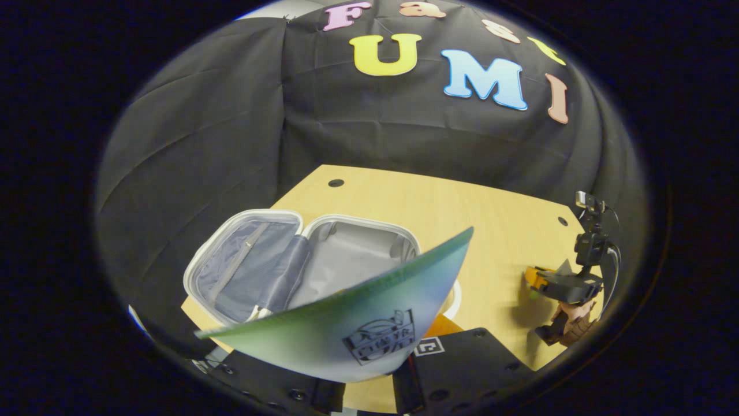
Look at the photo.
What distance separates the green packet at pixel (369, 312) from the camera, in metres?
~0.05 metres
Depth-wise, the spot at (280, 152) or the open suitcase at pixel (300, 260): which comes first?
the open suitcase at pixel (300, 260)
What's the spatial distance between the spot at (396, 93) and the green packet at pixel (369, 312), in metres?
~0.95 metres
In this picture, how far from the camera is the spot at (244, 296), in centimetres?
~25 centimetres
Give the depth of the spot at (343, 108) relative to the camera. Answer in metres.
~0.84 metres
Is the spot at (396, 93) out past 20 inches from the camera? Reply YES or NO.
YES
